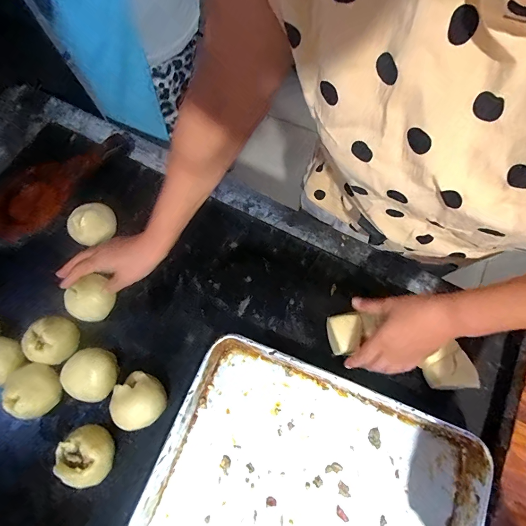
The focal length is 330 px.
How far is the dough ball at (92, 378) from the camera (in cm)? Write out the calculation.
Opposite edges: (59, 375), (118, 375)
Physical size ≈ 9.0 cm
Apparent size = 118 − 59 = 59 px
Distance from the camera = focal length × physical size / apparent size = 330 × 9.0 / 59 = 50.3 cm
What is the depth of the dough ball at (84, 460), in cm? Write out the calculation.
Opposite edges: (84, 425), (84, 489)
Physical size ≈ 9.0 cm
Apparent size = 489 − 425 = 64 px
Distance from the camera = focal length × physical size / apparent size = 330 × 9.0 / 64 = 46.4 cm
